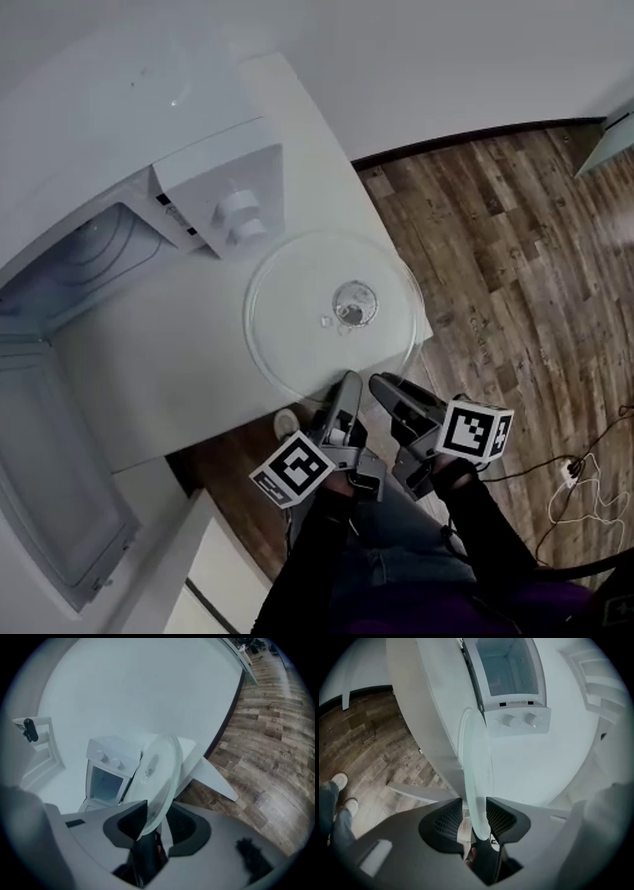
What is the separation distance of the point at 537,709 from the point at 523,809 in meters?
0.289

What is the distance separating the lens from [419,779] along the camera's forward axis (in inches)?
28.15

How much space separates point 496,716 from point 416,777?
2.987 feet

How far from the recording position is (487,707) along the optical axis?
21.8 cm

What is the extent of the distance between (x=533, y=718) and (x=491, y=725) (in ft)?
0.464

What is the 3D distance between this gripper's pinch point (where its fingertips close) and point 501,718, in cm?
23.3

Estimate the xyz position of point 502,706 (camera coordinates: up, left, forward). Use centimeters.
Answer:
(18.4, -8.6, 20.3)

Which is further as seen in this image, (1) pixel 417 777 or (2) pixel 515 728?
(1) pixel 417 777

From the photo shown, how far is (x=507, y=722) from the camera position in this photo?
213mm

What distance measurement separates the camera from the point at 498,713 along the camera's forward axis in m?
0.204

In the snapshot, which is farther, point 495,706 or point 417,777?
point 417,777

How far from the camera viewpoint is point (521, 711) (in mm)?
185

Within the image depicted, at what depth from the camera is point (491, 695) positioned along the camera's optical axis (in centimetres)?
19.4

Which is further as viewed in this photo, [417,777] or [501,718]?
[417,777]

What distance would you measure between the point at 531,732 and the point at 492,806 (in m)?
0.278

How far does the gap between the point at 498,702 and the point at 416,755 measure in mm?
920

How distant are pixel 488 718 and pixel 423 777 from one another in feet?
3.048

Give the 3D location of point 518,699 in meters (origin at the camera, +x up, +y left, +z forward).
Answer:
(0.214, -0.143, 0.185)

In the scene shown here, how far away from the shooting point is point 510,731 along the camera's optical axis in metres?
0.234

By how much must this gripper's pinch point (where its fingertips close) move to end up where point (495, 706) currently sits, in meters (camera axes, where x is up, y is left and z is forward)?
(0.243, -0.055, 0.103)

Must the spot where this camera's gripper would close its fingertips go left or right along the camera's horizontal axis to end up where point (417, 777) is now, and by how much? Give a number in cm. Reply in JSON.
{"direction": "left", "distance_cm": 66.2}

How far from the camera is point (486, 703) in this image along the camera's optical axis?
0.211m

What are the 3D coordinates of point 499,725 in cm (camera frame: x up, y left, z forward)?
(12.5, -7.7, 22.9)

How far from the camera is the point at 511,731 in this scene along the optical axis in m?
0.233

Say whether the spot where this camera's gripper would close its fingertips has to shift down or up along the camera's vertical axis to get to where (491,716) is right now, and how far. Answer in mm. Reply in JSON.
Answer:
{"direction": "up", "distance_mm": 202}
